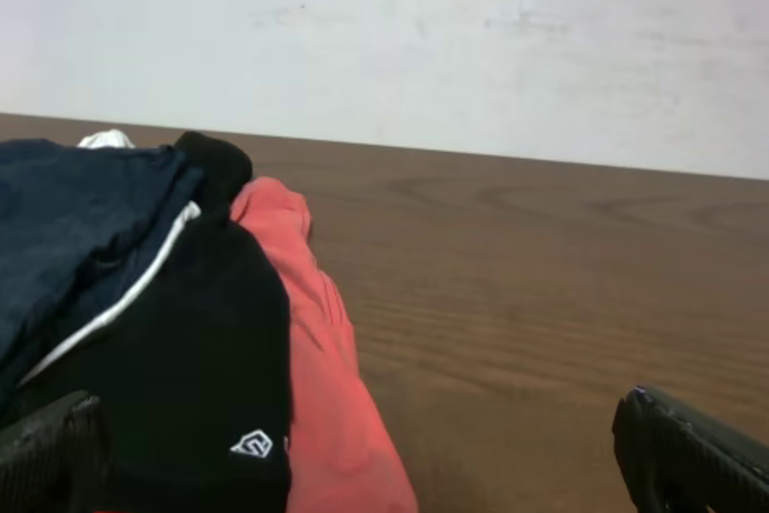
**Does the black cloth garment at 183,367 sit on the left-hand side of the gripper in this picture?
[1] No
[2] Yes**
[2] Yes

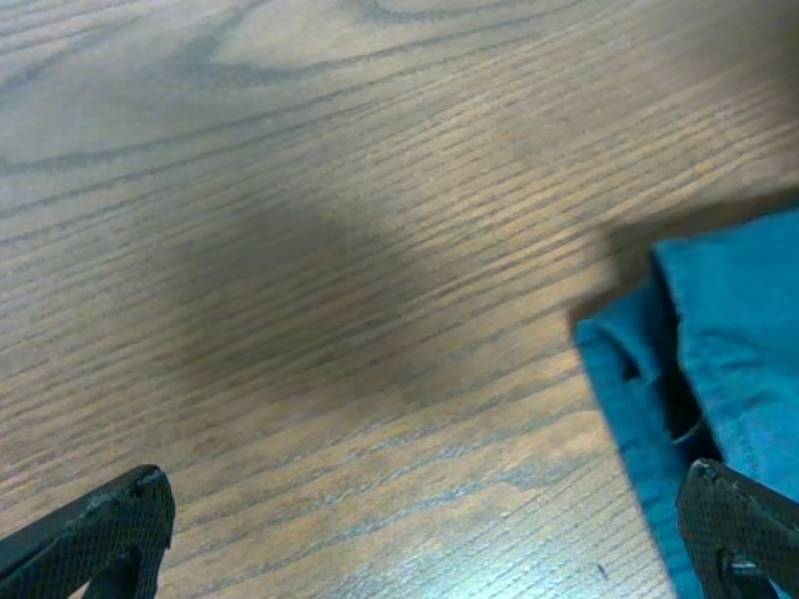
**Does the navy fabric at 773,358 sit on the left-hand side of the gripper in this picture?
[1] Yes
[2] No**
[2] No

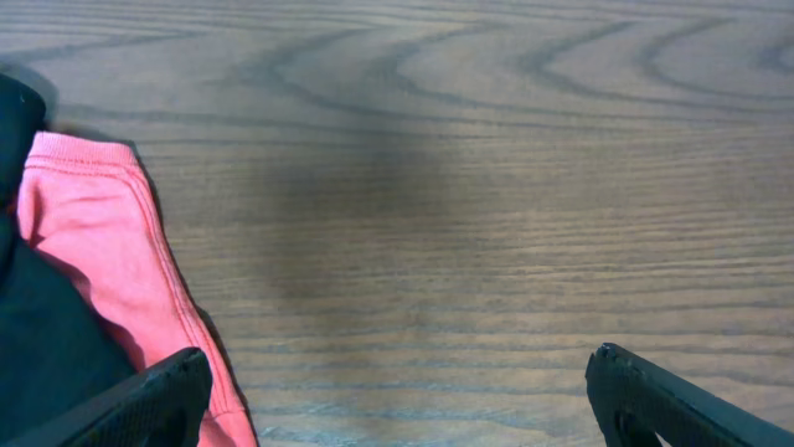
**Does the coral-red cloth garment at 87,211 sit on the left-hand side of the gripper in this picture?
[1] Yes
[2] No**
[1] Yes

